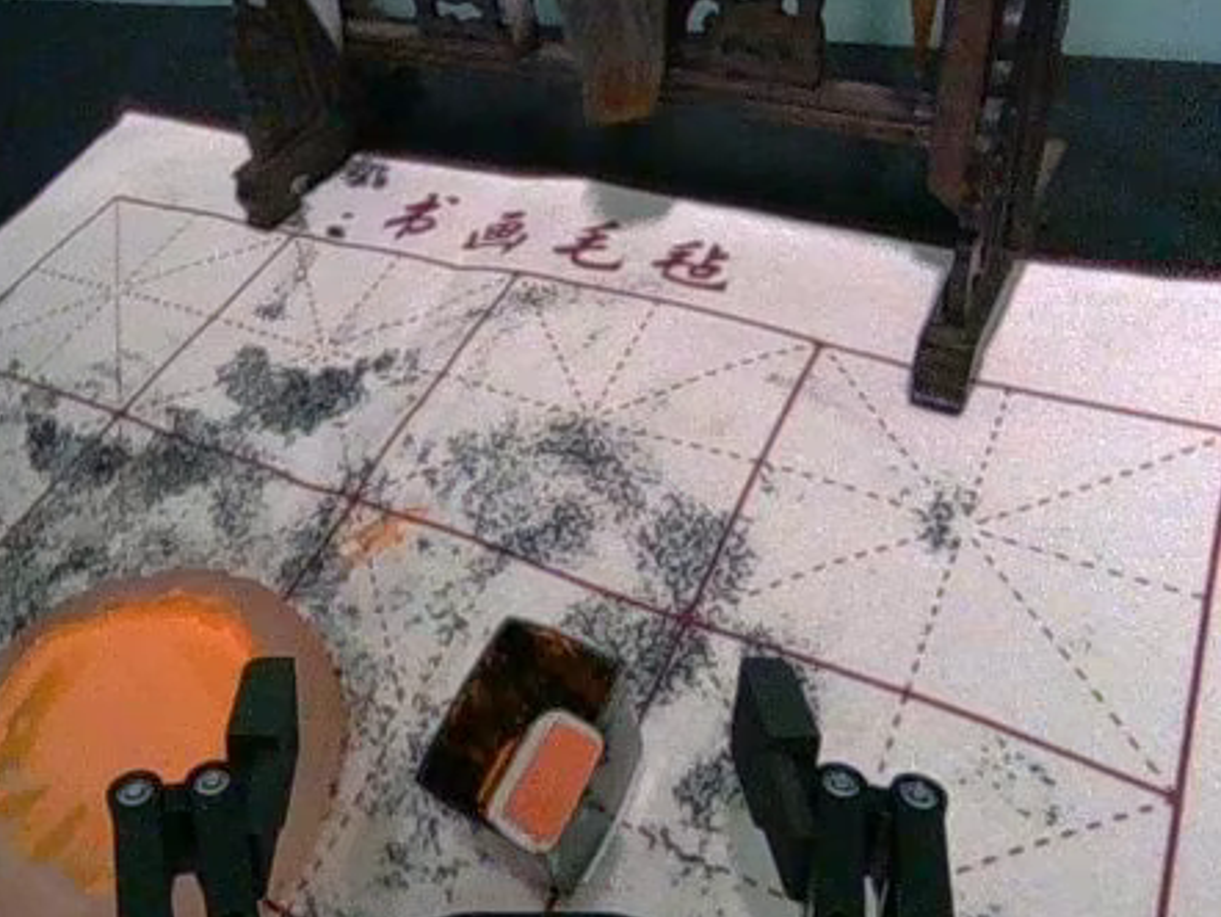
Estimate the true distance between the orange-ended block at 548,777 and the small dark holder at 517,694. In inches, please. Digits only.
1.5
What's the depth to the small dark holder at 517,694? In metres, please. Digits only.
0.204
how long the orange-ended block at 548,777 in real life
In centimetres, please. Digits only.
2.0
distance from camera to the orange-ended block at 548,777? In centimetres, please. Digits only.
16.6
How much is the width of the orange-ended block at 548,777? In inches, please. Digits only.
0.5
